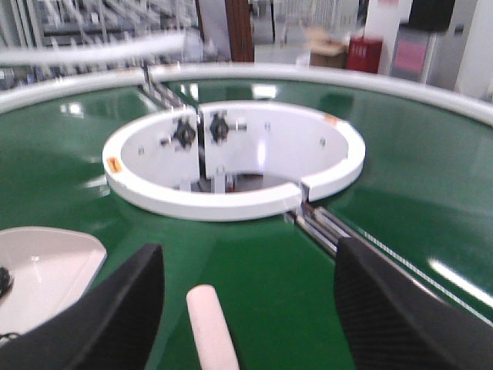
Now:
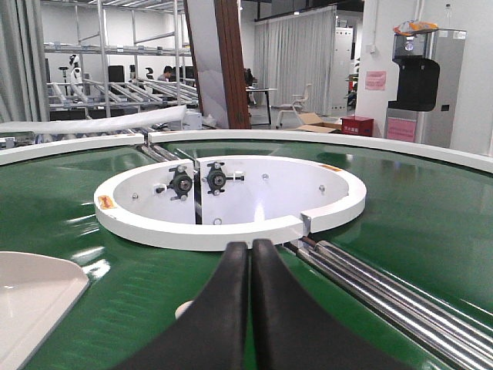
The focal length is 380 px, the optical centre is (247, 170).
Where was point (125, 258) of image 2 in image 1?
[137, 226]
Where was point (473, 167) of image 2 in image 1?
[473, 118]
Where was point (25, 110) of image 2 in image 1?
[18, 31]
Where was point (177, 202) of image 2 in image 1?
[182, 152]
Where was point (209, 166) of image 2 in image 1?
[211, 116]
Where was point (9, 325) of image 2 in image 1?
[41, 299]
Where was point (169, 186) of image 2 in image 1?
[173, 138]
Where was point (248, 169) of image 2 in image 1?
[250, 119]
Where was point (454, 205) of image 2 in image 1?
[448, 165]
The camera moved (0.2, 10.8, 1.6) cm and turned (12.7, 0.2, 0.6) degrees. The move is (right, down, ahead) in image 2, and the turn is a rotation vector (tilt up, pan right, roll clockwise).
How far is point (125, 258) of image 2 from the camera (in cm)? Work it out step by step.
Match in image 1: (137, 226)
Lens distortion: small
Without the rotation = (137, 226) rotated by (-12.7, -0.2, -0.6) degrees = (130, 318)
Disparity in y = 318 − 258 = 60 px
Pixels from centre = 318 − 170 = 148 px
Depth = (focal length × move down − pixels from centre × move ahead) / disparity = (380 × 10.8 − 148 × 1.6) / 60 = (4104 − 236.8) / 60 = 3867.2 / 60 = 64.5 cm
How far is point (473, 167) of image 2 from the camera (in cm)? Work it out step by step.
Match in image 1: (473, 118)
Lens distortion: small
Without the rotation = (473, 118) rotated by (-12.7, -0.2, -0.6) degrees = (470, 200)
Disparity in y = 200 − 167 = 33 px
Pixels from centre = 200 − 170 = 30 px
Depth = (focal length × move down − pixels from centre × move ahead) / disparity = (380 × 10.8 − 30 × 1.6) / 33 = (4104 − 48) / 33 = 4056 / 33 = 122.9 cm
